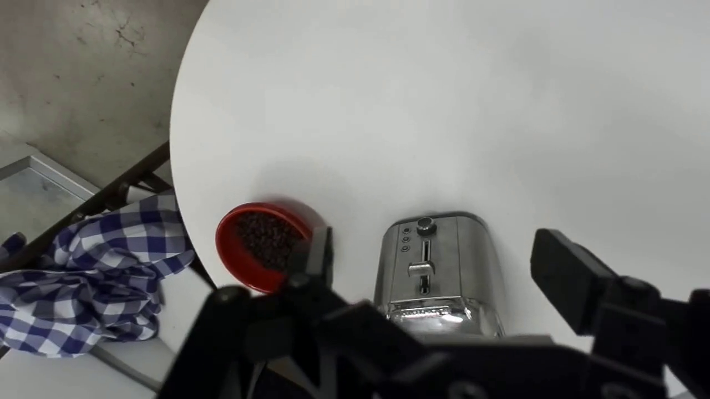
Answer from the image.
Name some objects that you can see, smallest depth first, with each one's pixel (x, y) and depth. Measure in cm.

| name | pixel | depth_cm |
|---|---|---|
| silver toaster | [439, 274] | 47.2 |
| red bowl | [239, 262] | 66.6 |
| blue checkered cloth | [98, 280] | 101.1 |

